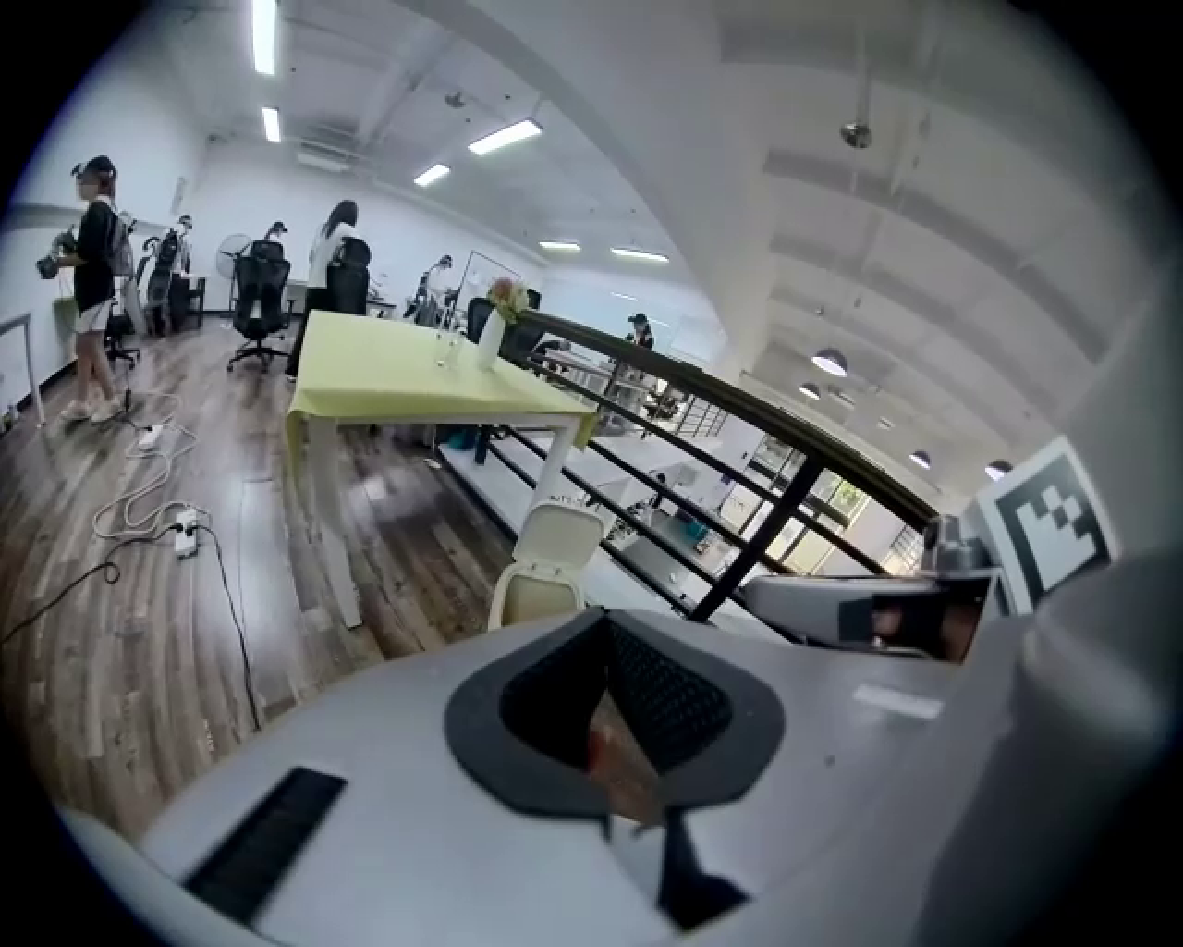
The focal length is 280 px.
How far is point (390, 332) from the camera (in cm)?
90.7
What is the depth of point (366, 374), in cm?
46.9
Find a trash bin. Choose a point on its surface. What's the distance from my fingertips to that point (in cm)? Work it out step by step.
Where the fingertips would meet: pixel (614, 599), depth ≈ 11.0 cm
Trash bin: pixel (542, 565), depth ≈ 71.3 cm
Forward = object depth - fingertip depth = 71.3 - 11.0 = 60.3 cm
Right of the fingertips ≈ -14.8 cm
Down from the fingertips ≈ 19.5 cm
Straight-line distance = √(forward² + right² + down²) = √(60.3² + (-14.8)² + 19.5²) = 65.1 cm
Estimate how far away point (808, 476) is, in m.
0.693
